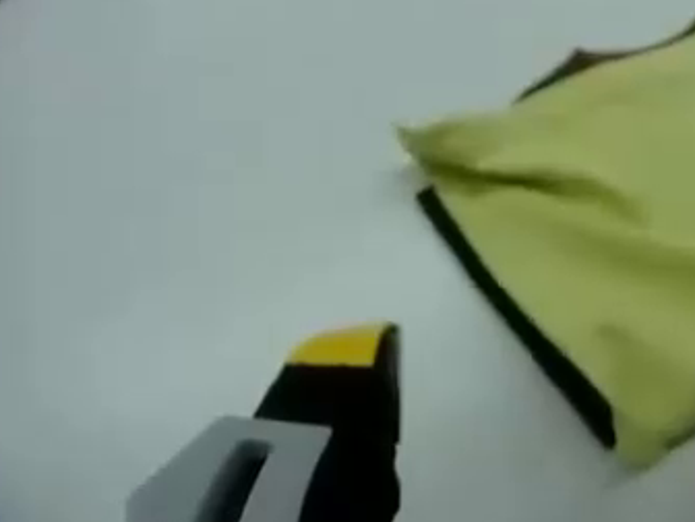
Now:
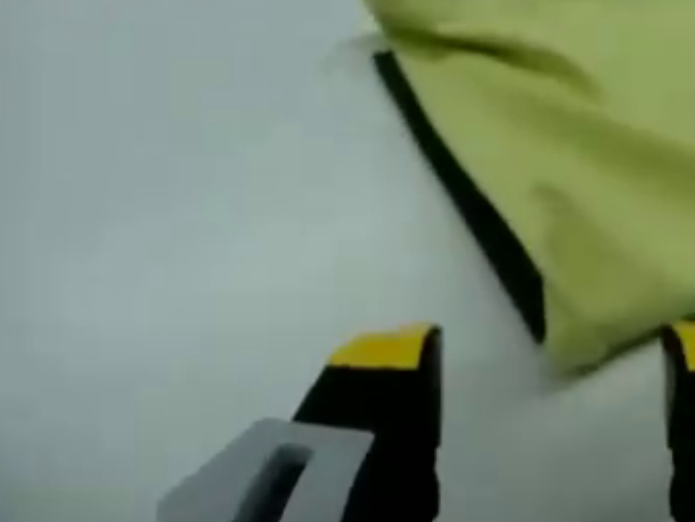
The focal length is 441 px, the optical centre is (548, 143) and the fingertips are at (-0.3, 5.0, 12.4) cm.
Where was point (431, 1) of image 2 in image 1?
[469, 138]
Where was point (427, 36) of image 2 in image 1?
[466, 172]
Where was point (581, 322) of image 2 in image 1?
[642, 431]
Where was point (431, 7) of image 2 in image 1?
[470, 144]
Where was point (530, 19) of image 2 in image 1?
[563, 143]
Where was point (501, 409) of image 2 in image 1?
[569, 500]
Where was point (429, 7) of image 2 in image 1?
[468, 145]
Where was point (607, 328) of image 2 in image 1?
[662, 431]
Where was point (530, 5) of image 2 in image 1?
[560, 126]
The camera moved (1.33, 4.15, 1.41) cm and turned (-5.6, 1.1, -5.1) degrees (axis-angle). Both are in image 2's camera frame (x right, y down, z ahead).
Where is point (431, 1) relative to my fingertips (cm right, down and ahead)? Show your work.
Same point in image 1: (469, 138)
Lens distortion: too large to triangulate
Depth by eye ~ 19.6 cm
Right of the camera ~ -5.6 cm
Down from the camera ~ -6.8 cm
From the fingertips = (right, down, depth) - fingertips = (-5.6, -6.8, 19.6) - (-0.3, 5.0, 12.4) = (-5.3, -11.8, 7.2) cm
Between the fingers? no
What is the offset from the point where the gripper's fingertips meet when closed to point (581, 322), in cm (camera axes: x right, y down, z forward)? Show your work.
Same point in image 1: (642, 431)
Lens distortion: too large to triangulate
Depth by eye ~ 14.0 cm
Right of the camera ~ 1.1 cm
Down from the camera ~ 6.0 cm
From the fingertips = (right, down, depth) - fingertips = (1.1, 6.0, 14.0) - (-0.3, 5.0, 12.4) = (1.4, 1.0, 1.6) cm
Between the fingers? no
